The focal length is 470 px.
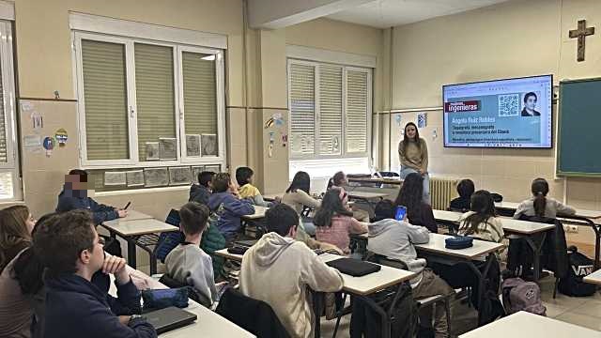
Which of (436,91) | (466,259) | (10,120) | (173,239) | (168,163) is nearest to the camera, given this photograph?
(466,259)

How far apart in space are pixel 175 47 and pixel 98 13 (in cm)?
94

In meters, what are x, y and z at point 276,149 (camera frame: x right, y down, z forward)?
(-0.33, -0.27, 6.54)

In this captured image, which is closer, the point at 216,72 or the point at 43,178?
the point at 43,178

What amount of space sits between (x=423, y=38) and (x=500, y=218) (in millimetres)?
4253

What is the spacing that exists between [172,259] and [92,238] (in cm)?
96

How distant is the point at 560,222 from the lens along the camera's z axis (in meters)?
4.32

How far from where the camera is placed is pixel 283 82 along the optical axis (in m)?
6.54

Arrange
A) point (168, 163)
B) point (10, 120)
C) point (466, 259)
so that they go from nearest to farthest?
1. point (466, 259)
2. point (10, 120)
3. point (168, 163)

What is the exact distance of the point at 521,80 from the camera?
6.36 m

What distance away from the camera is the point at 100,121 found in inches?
207

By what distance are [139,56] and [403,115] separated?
4484mm

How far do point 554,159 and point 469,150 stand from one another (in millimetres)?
1272

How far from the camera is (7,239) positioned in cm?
228

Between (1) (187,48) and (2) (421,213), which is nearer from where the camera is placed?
(2) (421,213)

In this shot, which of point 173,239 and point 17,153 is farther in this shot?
point 17,153

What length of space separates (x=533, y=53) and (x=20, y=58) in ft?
20.3

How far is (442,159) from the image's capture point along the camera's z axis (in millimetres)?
7539

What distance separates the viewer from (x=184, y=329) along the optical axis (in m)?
1.93

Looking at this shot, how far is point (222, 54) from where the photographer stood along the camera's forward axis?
6133 mm

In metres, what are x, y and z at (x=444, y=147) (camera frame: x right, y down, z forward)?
(2.29, -0.34, 7.48)

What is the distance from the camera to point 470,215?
379 centimetres

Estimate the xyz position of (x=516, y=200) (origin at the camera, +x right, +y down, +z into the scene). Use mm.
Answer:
(3030, 440, 6598)
